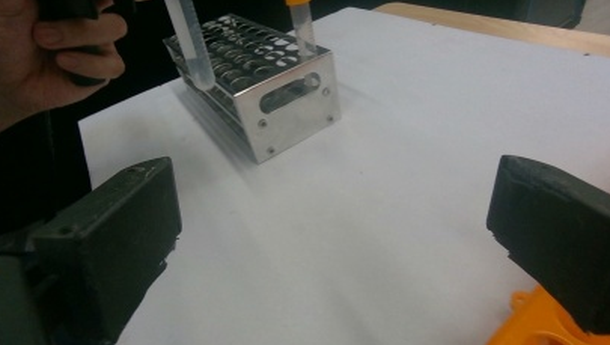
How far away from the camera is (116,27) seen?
251 millimetres

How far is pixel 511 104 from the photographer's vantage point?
0.992 feet

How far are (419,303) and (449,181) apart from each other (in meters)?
0.103

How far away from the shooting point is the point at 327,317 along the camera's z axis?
192 millimetres

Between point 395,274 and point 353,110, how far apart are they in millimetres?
194

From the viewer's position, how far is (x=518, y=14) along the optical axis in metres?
1.316

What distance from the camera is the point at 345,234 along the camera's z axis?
0.234 metres

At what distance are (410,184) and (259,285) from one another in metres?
0.136

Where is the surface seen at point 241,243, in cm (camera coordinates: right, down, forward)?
(-4.7, 5.3, 24.7)

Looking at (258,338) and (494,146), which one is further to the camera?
(494,146)

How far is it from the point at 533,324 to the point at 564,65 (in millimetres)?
323

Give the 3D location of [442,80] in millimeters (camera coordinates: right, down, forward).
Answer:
(151, -101, 357)

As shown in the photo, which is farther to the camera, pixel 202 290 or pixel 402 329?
pixel 202 290

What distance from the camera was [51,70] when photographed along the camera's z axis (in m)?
0.255

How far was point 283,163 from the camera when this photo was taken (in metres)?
0.306

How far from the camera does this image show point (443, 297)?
0.186m

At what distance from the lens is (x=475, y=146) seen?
27.1cm

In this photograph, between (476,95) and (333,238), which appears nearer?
(333,238)

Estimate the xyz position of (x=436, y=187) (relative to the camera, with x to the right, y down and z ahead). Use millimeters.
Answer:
(100, 12, 247)

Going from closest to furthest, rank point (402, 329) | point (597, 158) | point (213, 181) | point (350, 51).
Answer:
point (402, 329) → point (597, 158) → point (213, 181) → point (350, 51)

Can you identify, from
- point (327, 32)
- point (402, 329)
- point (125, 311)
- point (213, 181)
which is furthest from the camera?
point (327, 32)

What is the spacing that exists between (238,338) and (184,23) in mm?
185

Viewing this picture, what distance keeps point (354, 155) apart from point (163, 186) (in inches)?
9.00
